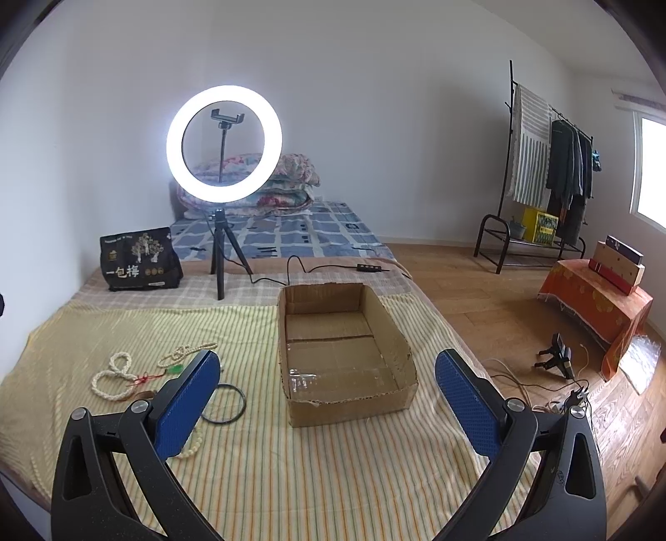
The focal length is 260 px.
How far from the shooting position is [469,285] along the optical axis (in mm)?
1394

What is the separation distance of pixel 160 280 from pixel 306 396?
1.565 ft

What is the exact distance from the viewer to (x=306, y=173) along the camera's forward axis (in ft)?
3.93

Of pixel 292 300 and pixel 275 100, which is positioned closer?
pixel 292 300

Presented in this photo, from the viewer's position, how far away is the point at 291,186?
1230 mm

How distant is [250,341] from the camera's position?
423mm

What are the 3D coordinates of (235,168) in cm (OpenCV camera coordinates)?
(-45.6, -53.4, 112.7)

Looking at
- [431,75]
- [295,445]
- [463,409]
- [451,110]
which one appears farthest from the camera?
[451,110]

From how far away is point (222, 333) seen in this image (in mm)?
434

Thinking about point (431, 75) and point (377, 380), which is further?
point (431, 75)

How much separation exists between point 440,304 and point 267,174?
1.04 m

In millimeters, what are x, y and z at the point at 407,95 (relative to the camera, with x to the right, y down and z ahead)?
(575, -1305, 1449)

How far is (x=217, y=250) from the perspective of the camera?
55.1 centimetres

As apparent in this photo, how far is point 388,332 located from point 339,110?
1631mm

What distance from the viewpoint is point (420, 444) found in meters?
0.26

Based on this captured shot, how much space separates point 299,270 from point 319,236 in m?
0.37

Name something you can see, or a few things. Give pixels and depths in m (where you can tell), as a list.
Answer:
- black bangle [225,403]
- empty cardboard box [346,354]: 0.406 m
- orange-covered stand [595,299]
- clothes rack [509,132]

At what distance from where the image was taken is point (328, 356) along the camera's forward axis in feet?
1.32
